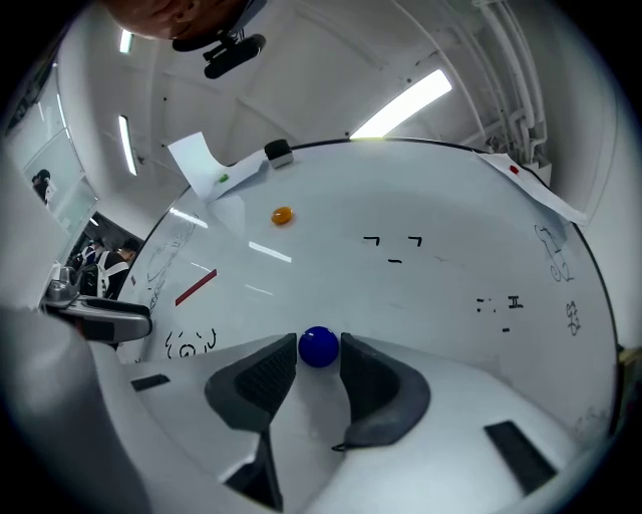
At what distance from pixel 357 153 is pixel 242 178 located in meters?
0.254

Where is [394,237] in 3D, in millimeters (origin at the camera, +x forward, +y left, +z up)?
(146, -77, 22)

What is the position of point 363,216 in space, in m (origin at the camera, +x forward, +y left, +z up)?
(0.169, -0.051, 0.050)

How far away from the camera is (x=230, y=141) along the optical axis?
2.042m

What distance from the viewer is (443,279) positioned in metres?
0.112

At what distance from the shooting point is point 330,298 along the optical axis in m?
0.125

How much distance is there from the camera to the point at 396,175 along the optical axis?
20.6 cm

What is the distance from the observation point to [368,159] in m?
0.249

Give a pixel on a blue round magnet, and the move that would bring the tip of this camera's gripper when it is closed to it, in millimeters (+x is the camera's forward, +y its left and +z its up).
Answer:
[319, 346], offset (1, -7, -15)

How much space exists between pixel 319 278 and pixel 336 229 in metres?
0.061

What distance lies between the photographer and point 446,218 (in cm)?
14.5

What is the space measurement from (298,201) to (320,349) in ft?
0.615

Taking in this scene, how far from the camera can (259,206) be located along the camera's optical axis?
22.6 cm

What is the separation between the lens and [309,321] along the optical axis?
11.8 cm

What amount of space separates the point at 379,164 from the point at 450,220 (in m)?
0.160

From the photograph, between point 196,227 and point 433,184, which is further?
point 196,227

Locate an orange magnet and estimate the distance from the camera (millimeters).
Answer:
(283,216), 185 millimeters

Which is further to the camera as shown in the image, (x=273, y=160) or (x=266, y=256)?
(x=273, y=160)

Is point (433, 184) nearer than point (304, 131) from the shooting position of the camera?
Yes
